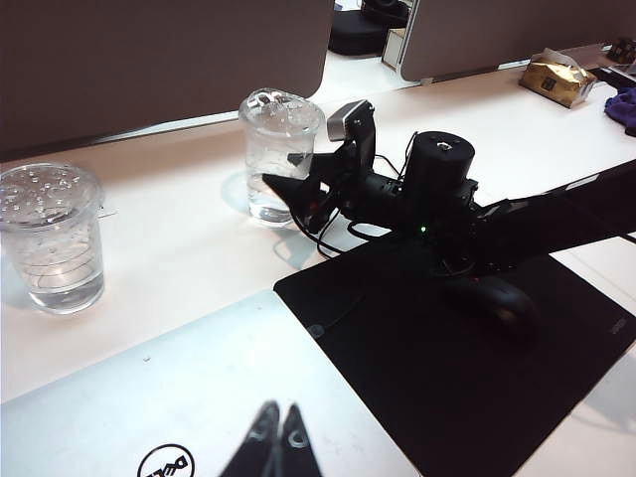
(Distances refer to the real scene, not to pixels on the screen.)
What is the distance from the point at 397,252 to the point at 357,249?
0.170ft

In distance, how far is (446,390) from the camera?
1.441 ft

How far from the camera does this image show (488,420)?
16.64 inches

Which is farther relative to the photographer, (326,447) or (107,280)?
(107,280)

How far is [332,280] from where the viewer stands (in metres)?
0.523

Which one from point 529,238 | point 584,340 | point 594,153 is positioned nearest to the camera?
point 529,238

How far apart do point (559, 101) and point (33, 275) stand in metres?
1.072

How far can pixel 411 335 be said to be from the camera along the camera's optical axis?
1.580 ft

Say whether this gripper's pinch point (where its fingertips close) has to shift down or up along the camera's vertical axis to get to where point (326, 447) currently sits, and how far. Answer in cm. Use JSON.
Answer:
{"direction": "down", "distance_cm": 13.1}

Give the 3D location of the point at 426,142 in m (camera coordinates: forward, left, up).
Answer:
(0.452, -0.100, 0.097)

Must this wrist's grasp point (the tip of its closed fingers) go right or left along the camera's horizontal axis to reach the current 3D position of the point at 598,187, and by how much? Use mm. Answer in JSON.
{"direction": "right", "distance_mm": 225}

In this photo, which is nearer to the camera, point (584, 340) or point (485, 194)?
point (584, 340)

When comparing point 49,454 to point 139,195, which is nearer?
point 49,454

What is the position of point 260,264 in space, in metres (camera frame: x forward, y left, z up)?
(0.530, 0.077, -0.030)

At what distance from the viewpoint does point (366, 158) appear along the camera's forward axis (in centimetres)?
50.5

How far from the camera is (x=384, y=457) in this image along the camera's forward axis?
0.372 m

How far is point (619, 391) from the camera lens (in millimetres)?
475

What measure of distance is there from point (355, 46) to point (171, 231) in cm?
70.8

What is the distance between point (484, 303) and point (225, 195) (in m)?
0.358

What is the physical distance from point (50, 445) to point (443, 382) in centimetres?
33.9

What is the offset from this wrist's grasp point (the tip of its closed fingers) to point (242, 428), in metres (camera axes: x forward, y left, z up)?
(0.273, 0.059, -0.116)

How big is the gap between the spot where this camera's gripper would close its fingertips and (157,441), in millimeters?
306

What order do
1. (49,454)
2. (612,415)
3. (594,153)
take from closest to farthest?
(49,454) → (612,415) → (594,153)

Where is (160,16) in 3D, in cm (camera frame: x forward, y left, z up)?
(56.9, 20.8, 28.0)

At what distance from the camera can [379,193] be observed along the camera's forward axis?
497 millimetres

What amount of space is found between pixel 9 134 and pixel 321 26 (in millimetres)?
464

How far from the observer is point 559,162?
836 millimetres
